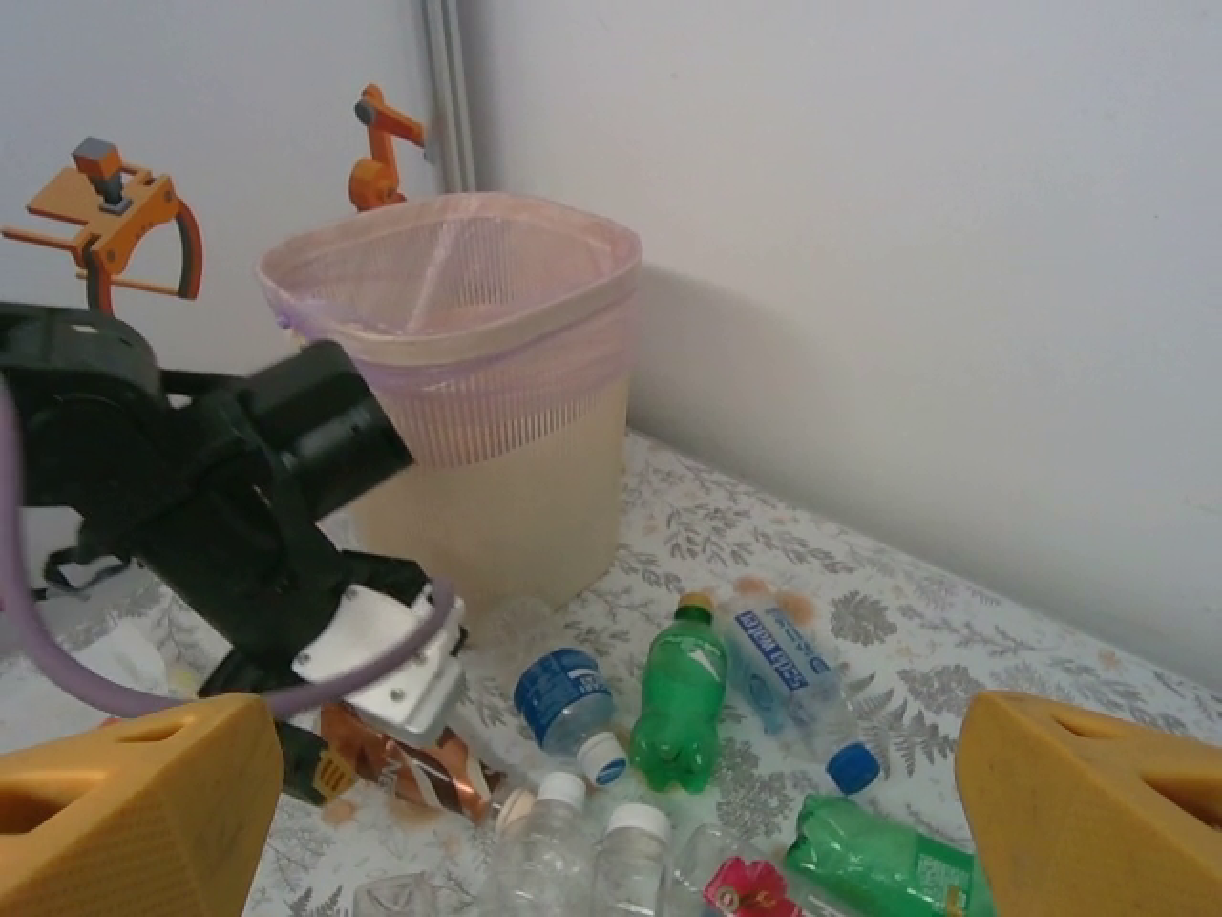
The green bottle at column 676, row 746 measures 5.9 centimetres across.
